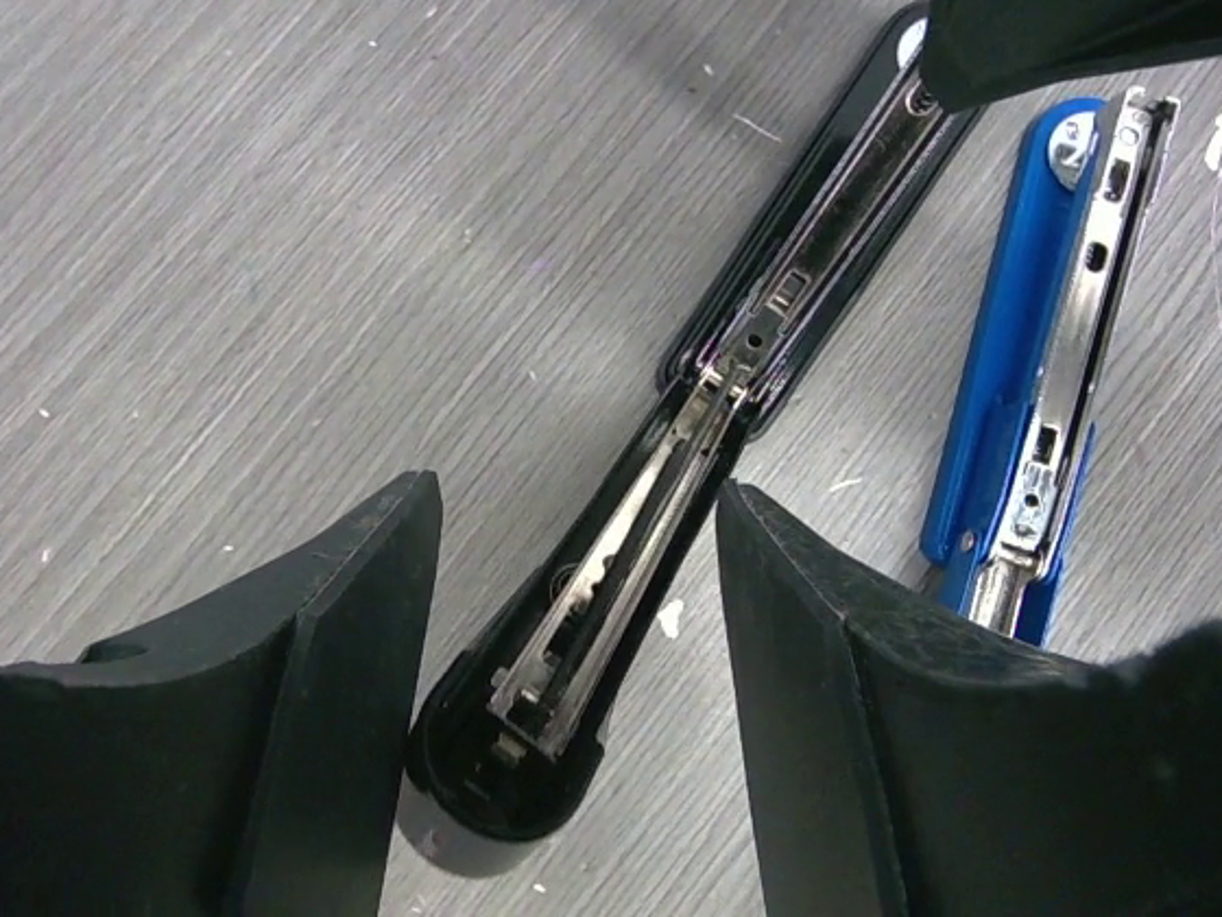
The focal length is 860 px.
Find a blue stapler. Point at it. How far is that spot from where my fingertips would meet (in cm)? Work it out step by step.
Where the fingertips would meet: pixel (574, 494), depth: about 14.9 cm
Blue stapler: pixel (1020, 437), depth: about 22.8 cm
Forward = object depth - fingertip depth = 22.8 - 14.9 = 7.9 cm
Right of the fingertips: about 11.8 cm
Down from the fingertips: about -0.6 cm
Total distance = sqrt(forward^2 + right^2 + down^2) = sqrt(7.9^2 + 11.8^2 + (-0.6)^2) = 14.2 cm
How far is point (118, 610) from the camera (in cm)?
24.8
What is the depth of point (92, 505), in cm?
25.2
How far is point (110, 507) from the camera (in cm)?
25.2
